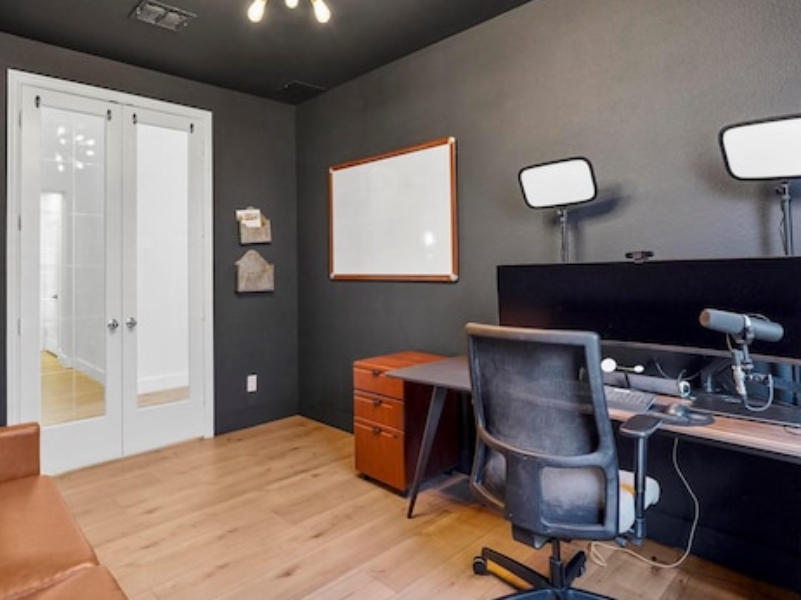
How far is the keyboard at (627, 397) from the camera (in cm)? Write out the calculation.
Edges: (605, 394), (655, 402)
Actual span across the line of sight ≈ 19.8 cm
Span in the image = √((655 − 605)² + (402 − 394)²) = 51 px
Focal length ≈ 500 px
Depth = focal length × actual span ÷ span in the image = 500 × 19.8 ÷ 51 = 194.1 cm
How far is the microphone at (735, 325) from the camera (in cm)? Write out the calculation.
Edges: (698, 320), (784, 332)
Actual span across the line of sight ≈ 29.8 cm
Span in the image = √((784 − 698)² + (332 − 320)²) = 87 px
Depth = focal length × actual span ÷ span in the image = 500 × 29.8 ÷ 87 = 171.3 cm
